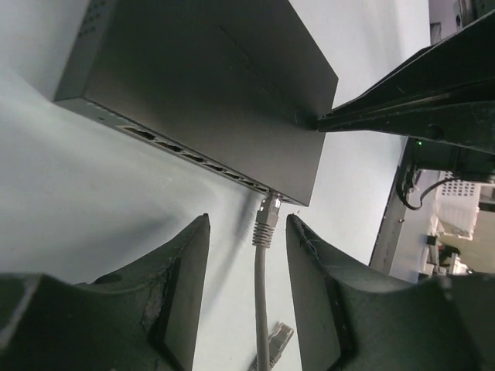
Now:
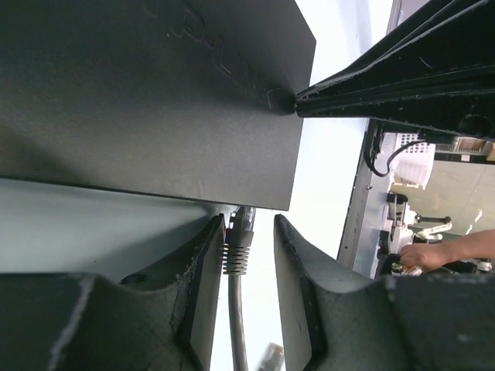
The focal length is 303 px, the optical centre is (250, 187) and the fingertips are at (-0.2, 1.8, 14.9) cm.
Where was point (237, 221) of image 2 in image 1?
[266, 205]
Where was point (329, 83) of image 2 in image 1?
[340, 106]
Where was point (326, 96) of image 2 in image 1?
[337, 115]
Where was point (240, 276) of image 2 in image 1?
[264, 248]
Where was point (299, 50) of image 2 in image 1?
[323, 85]
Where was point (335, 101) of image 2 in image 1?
[344, 119]
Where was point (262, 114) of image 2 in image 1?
[290, 125]
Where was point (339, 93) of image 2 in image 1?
[347, 112]
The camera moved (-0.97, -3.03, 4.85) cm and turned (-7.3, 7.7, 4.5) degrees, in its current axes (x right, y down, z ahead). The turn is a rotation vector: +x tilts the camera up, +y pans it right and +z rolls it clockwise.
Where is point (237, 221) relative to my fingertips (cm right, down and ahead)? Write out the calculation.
In image 1: (266, 205)
Lens distortion: small
With the camera's turn undone = (266, 205) rotated by (7.3, -7.7, -4.5) degrees = (225, 167)
Parallax in y = 167 − 221 = -54 px
Pixels from centre = 167 − 187 = -20 px
Depth = (focal length × move down − pixels from centre × move ahead) / parallax = (303 × (-3.03) − (-20) × 4.85) / (-54) = (-918.09 − (-97)) / (-54) = -821.09 / (-54) = 15.2 cm
Right of the camera = (x − centre x) × depth / focal length = (237 − 250) × 15.2 / 303 = -0.7 cm
Down from the camera = (y − centre y) × depth / focal length = (221 − 187) × 15.2 / 303 = 1.7 cm
From the fingertips = (right, down, depth) − fingertips = (-0.7, 1.7, 15.2) − (-0.2, 1.8, 14.9) = (-0.5, -0.1, 0.3) cm
Between the fingers? yes
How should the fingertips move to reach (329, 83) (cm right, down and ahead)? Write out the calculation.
In image 1: (340, 106)
Lens distortion: small
With the camera's turn undone = (340, 106) rotated by (7.3, -7.7, -4.5) degrees = (292, 61)
Parallax in x = 292 − 329 = -37 px
Pixels from centre = 292 − 250 = 42 px
Depth = (focal length × move right − pixels from centre × move ahead) / parallax = (303 × (-0.97) − 42 × 4.85) / (-37) = (-293.91 − 203.7) / (-37) = -497.61 / (-37) = 13.4 cm
Right of the camera = (x − centre x) × depth / focal length = (329 − 250) × 13.4 / 303 = 3.5 cm
Down from the camera = (y − centre y) × depth / focal length = (83 − 187) × 13.4 / 303 = -4.6 cm
From the fingertips = (right, down, depth) − fingertips = (3.5, -4.6, 13.4) − (-0.2, 1.8, 14.9) = (3.7, -6.4, -1.5) cm
Between the fingers? no
